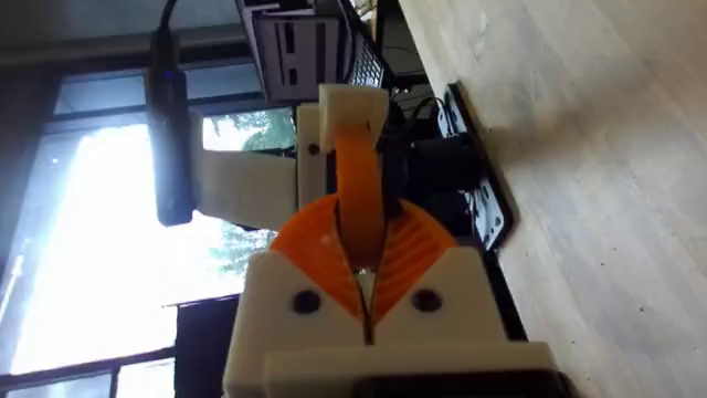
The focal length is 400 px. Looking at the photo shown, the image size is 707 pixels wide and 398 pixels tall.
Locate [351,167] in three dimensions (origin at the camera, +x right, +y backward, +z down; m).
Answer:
(-0.003, -0.182, -0.012)

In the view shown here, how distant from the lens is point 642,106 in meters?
0.222

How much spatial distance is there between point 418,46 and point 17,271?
3.088m

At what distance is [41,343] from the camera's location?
243.0 cm

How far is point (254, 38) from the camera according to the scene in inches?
44.65

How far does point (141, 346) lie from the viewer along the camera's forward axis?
8.174 feet

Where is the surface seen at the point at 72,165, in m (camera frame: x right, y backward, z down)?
(-2.188, -3.086, -0.214)

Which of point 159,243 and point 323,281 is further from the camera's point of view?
point 159,243

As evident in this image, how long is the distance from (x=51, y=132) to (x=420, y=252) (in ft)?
12.968

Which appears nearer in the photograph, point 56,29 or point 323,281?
point 323,281

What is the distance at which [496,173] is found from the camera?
0.419 meters

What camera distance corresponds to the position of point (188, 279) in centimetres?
275.9

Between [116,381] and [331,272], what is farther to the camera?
[116,381]

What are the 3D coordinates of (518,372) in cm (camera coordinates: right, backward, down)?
(4.1, -10.3, 4.6)

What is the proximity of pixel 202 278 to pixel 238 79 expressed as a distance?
1.839 m

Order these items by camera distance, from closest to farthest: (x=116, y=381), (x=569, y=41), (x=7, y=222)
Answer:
1. (x=569, y=41)
2. (x=116, y=381)
3. (x=7, y=222)

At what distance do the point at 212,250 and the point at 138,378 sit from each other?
892mm

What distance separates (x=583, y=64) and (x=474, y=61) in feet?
0.603

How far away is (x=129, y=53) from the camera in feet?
11.034

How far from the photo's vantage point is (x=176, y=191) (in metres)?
0.316

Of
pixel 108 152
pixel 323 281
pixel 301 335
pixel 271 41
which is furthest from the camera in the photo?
pixel 108 152

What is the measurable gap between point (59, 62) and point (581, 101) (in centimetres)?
408.9

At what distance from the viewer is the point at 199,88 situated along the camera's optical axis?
11.844ft
